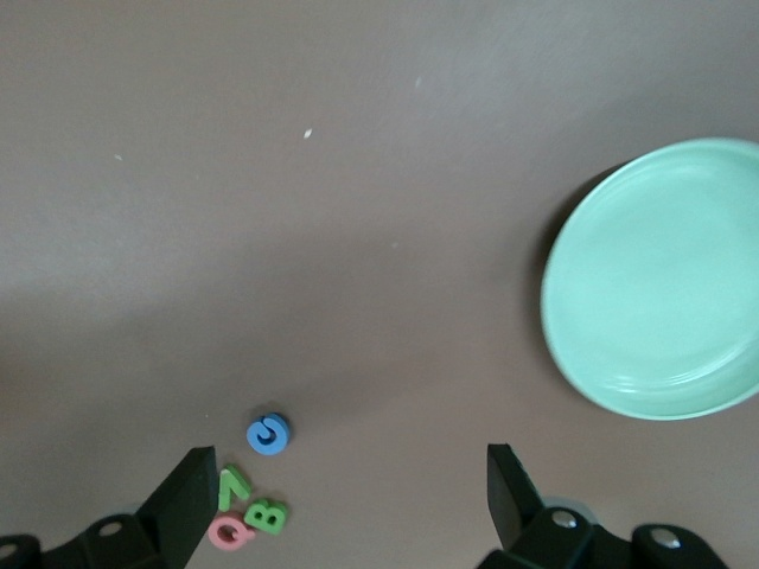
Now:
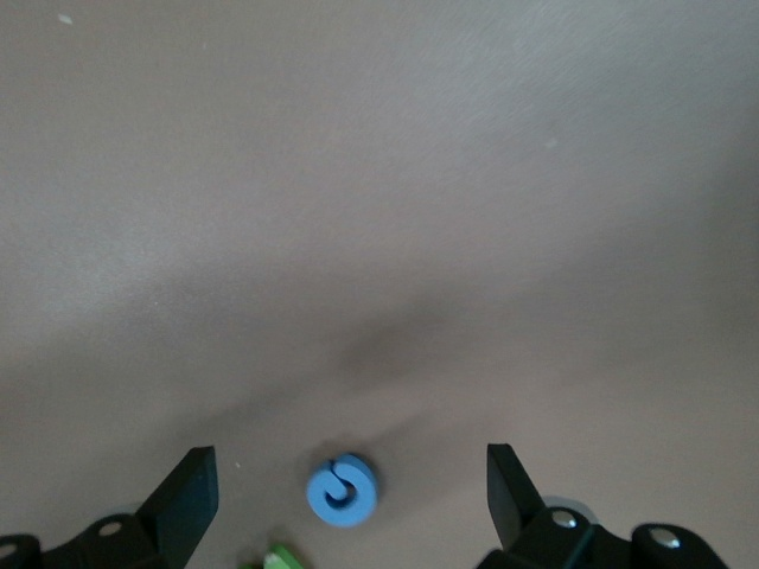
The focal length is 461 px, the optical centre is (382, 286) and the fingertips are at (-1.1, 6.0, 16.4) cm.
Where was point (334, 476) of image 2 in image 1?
[263, 425]
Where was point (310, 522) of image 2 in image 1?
[248, 451]
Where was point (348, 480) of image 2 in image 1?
[271, 428]
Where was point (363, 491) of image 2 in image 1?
[280, 435]
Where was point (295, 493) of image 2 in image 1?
[240, 433]
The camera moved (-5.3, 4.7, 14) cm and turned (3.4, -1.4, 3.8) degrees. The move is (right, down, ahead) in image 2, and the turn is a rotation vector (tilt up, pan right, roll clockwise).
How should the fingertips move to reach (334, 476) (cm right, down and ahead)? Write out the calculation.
Match in image 1: (263, 425)
Lens distortion: small
Without the rotation = (263, 425) rotated by (-3.4, 1.4, -3.8) degrees = (283, 462)
Parallax in x = 283 - 334 = -51 px
Pixels from centre = 283 - 382 = -99 px
Depth = (focal length × move right - pixels from centre × move ahead) / parallax = (461 × (-5.3) - (-99) × 14) / (-51) = (-2443.3 - (-1386)) / (-51) = -1057.3 / (-51) = 20.7 cm
Right of the camera = (x - centre x) × depth / focal length = (334 - 382) × 20.7 / 461 = -2.2 cm
Down from the camera = (y - centre y) × depth / focal length = (476 - 286) × 20.7 / 461 = 8.5 cm
Offset = (right, down, depth) - fingertips = (-2.2, 8.5, 20.7) - (-1.1, 6.0, 16.4) = (-1.1, 2.5, 4.3) cm
Between the fingers? no
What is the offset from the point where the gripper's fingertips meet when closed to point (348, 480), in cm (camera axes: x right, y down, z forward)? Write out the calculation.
Match in image 1: (271, 428)
Lens distortion: small
Without the rotation = (271, 428) rotated by (-3.4, 1.4, -3.8) degrees = (291, 465)
Parallax in x = 291 - 348 = -57 px
Pixels from centre = 291 - 382 = -91 px
Depth = (focal length × move right - pixels from centre × move ahead) / parallax = (461 × (-5.3) - (-91) × 14) / (-57) = (-2443.3 - (-1274)) / (-57) = -1169.3 / (-57) = 20.5 cm
Right of the camera = (x - centre x) × depth / focal length = (348 - 382) × 20.5 / 461 = -1.5 cm
Down from the camera = (y - centre y) × depth / focal length = (480 - 286) × 20.5 / 461 = 8.6 cm
Offset = (right, down, depth) - fingertips = (-1.5, 8.6, 20.5) - (-1.1, 6.0, 16.4) = (-0.4, 2.6, 4.1) cm
Between the fingers? no
